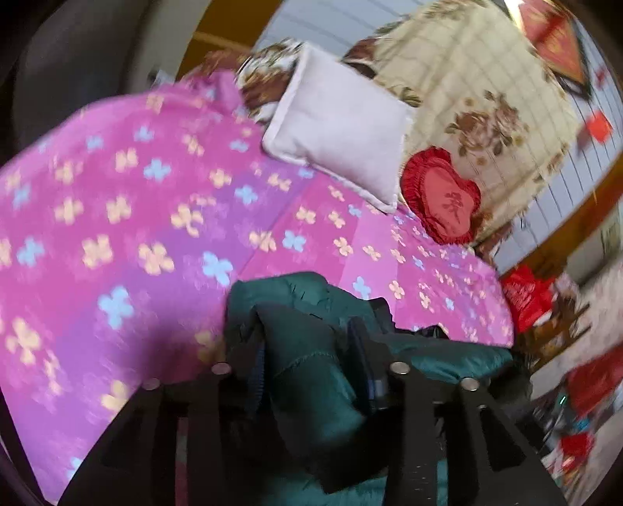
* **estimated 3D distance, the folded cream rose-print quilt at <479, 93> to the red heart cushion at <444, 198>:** 0.456m.
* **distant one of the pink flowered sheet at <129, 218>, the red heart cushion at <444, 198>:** The red heart cushion.
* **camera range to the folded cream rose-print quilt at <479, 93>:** 0.538m.
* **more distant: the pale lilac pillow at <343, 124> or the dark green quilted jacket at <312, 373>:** The pale lilac pillow.
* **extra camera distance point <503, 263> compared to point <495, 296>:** 0.324m.
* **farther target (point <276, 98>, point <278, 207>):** Point <276, 98>.
